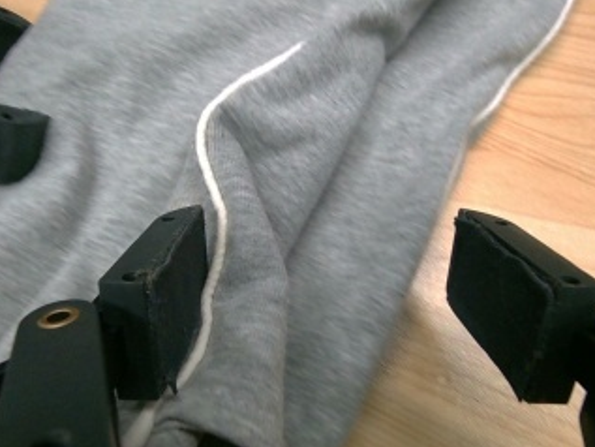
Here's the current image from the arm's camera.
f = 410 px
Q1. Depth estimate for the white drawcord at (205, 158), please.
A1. It's roughly 0.100 m from the lens.

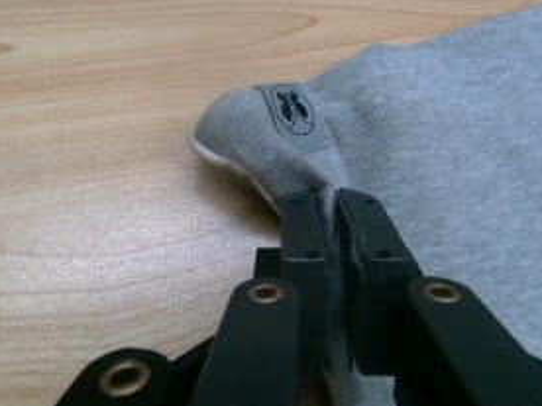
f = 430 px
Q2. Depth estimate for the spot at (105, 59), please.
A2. It's roughly 0.135 m from the lens.

